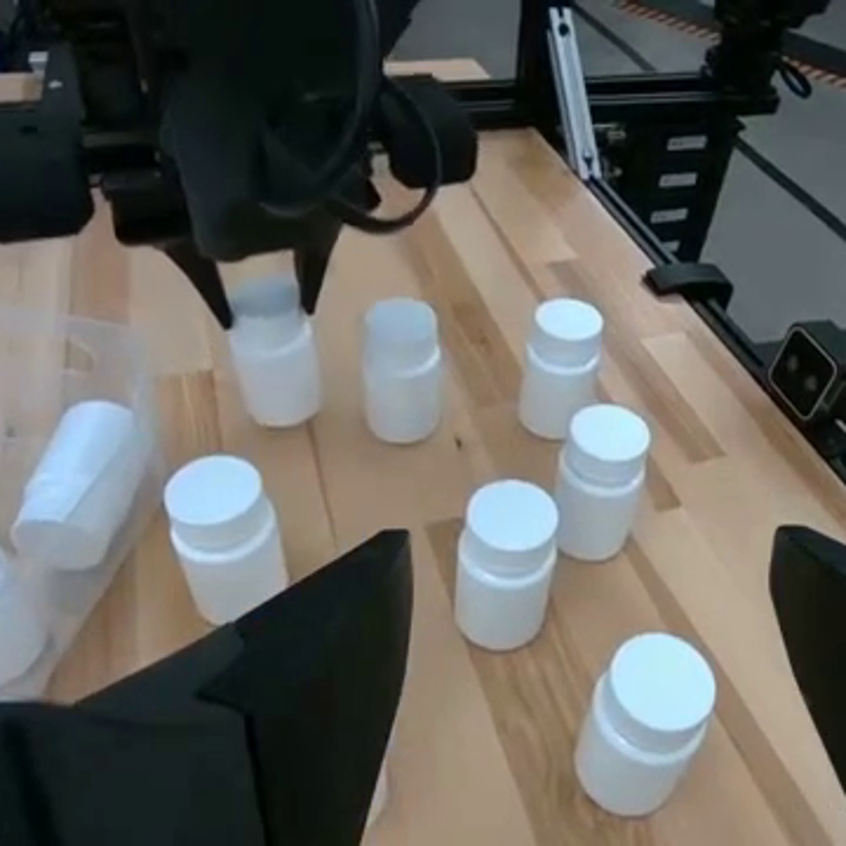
**Question:** in my own camera frame should I move up or down so I'm pointing straight at the bottle at (x=654, y=689)
**Answer:** down

